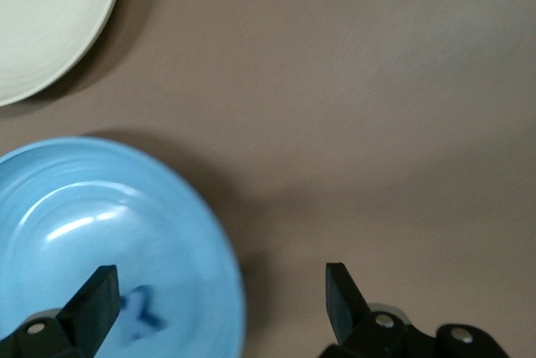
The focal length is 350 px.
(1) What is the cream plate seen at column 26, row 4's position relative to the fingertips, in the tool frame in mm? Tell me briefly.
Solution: 128 mm left, 139 mm up and 75 mm forward in the gripper frame.
